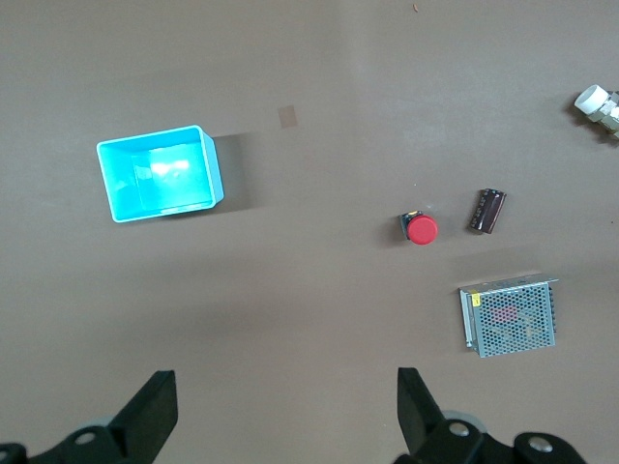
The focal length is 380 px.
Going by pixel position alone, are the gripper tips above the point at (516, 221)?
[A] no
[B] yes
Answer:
A
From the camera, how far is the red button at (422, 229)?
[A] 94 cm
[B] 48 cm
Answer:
B
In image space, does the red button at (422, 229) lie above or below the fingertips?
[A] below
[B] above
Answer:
B
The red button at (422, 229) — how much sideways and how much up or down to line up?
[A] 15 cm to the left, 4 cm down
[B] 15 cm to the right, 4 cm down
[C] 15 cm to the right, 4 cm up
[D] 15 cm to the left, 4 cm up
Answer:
C
